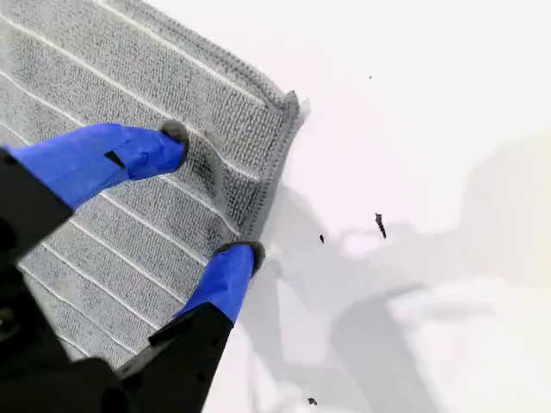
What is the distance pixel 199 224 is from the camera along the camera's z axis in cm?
17.1

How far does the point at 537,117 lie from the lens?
111 millimetres

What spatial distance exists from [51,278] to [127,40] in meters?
0.141

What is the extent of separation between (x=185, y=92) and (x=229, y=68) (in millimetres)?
22

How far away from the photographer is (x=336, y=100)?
13.2 centimetres

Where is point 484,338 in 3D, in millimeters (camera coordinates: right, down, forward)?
(72, 47, 137)

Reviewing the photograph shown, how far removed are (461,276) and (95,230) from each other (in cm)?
16.6

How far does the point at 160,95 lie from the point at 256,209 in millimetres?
60

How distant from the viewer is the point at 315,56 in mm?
131

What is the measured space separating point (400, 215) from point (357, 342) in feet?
0.184

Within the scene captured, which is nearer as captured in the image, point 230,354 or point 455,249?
point 455,249

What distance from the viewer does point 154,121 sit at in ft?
0.532

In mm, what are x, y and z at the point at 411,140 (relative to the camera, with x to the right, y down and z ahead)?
(43, -21, 126)

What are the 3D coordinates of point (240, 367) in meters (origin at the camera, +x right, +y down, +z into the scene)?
(-0.018, 0.075, 0.182)

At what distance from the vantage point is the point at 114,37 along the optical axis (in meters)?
0.159

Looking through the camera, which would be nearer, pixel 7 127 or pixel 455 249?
pixel 455 249

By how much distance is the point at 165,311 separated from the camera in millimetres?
192

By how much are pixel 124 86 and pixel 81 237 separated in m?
0.083

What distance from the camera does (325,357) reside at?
0.164 m

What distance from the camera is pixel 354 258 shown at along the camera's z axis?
0.147 meters
